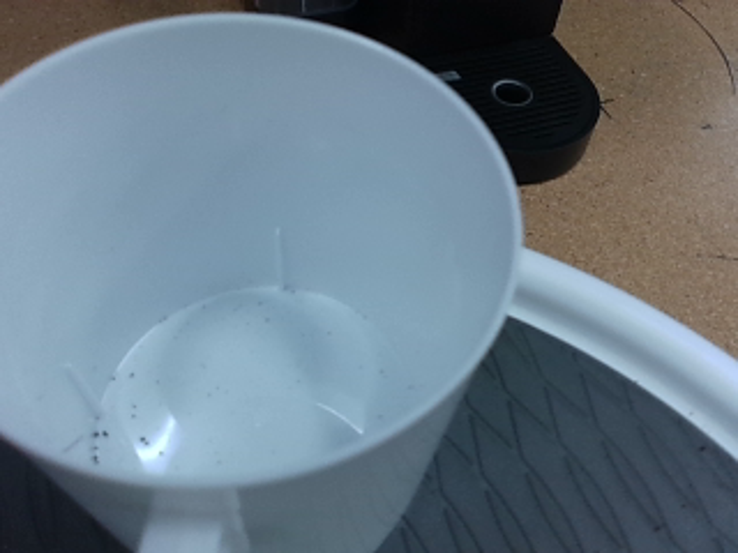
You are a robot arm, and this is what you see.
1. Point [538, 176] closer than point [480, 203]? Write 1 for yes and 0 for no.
0
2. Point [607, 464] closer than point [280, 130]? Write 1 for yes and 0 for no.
0
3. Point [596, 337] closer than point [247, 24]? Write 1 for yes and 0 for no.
0
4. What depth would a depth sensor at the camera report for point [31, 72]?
95 mm
